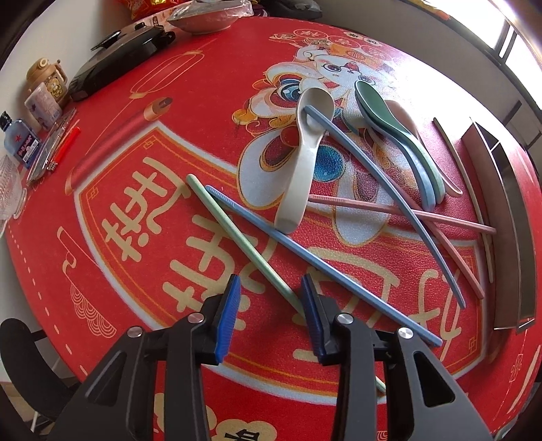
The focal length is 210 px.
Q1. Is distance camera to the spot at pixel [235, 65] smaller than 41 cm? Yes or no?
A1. Yes

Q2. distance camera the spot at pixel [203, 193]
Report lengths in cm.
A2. Roughly 15 cm.

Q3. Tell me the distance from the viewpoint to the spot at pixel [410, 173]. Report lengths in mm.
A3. 161 mm, roughly.

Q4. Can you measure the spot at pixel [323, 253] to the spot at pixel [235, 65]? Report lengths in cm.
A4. About 28 cm apart.

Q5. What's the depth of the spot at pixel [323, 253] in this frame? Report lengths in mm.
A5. About 136 mm.

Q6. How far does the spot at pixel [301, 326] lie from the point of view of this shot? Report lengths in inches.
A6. That's 5 in.

